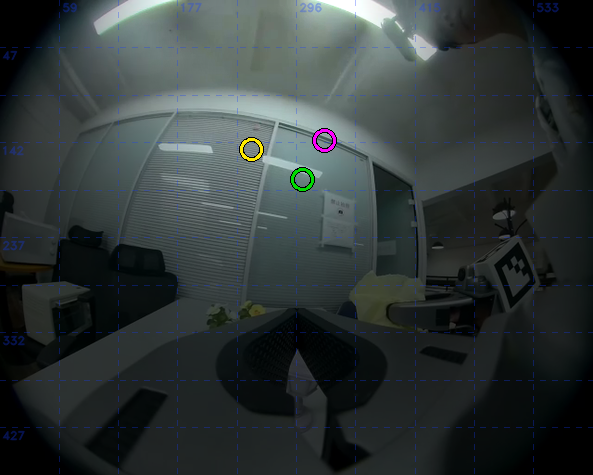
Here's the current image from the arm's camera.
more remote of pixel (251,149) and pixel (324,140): pixel (324,140)
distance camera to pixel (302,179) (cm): 115.3
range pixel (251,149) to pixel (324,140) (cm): 77.9
